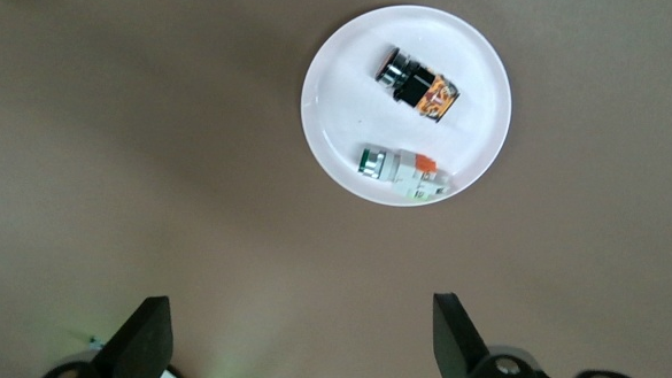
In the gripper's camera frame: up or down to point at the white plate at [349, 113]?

up

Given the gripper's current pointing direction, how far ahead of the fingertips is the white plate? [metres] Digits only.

0.263

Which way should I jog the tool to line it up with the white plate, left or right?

right

